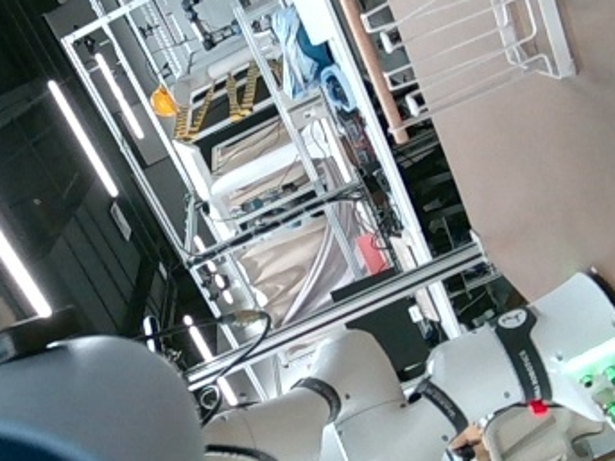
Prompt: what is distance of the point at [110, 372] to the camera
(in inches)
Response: The point at [110, 372] sits about 6.0 in away.

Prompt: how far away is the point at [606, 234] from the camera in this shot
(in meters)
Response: 0.857 m from the camera.

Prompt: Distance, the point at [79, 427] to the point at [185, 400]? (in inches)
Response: 1.9 in

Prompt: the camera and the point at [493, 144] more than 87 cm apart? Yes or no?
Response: yes

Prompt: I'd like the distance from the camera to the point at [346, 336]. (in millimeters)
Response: Somewhere near 967 mm.

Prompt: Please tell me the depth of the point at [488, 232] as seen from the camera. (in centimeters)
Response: It's about 147.3 cm away.

